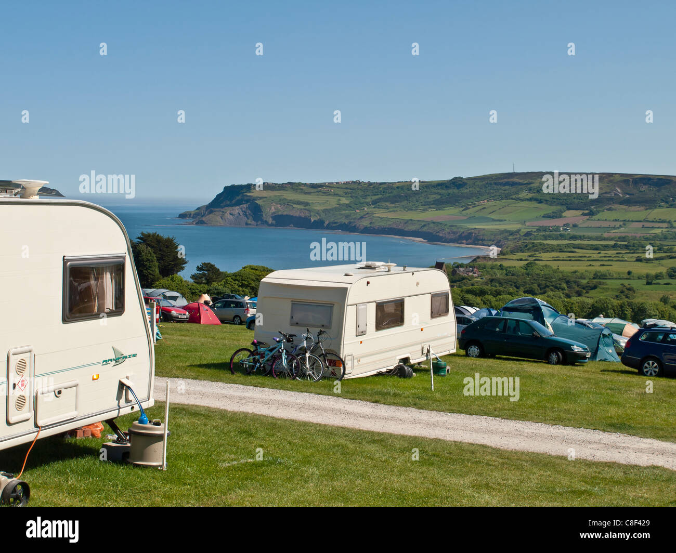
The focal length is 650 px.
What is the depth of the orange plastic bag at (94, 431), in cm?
893.8
